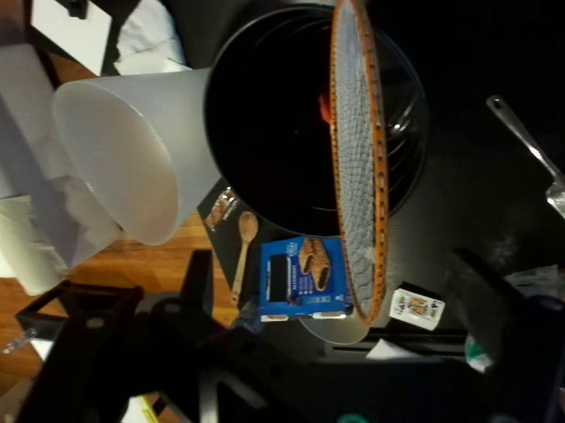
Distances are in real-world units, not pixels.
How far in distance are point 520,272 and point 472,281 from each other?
0.721 metres

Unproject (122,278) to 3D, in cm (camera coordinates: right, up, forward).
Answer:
(-110.3, -46.0, 289.0)

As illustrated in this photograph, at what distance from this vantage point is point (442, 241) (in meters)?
0.818

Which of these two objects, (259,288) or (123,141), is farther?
(259,288)

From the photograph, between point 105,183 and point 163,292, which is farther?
point 163,292

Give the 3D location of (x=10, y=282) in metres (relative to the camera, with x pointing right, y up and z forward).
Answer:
(-2.524, -0.659, 3.823)

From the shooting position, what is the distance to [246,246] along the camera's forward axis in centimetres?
102.5

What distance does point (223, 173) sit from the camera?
0.575 m

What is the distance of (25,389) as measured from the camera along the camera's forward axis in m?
4.254

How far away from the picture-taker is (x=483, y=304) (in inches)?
5.52

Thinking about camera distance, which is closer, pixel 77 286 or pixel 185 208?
pixel 185 208

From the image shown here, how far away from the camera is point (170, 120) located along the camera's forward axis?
1.946 feet

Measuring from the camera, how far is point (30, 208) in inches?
74.74

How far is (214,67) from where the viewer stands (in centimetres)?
50.5

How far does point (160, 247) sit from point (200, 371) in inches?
101.58

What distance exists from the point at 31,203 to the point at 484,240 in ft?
6.159

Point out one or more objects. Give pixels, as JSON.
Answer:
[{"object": "racket", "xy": [358, 164]}]

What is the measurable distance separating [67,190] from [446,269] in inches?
74.39
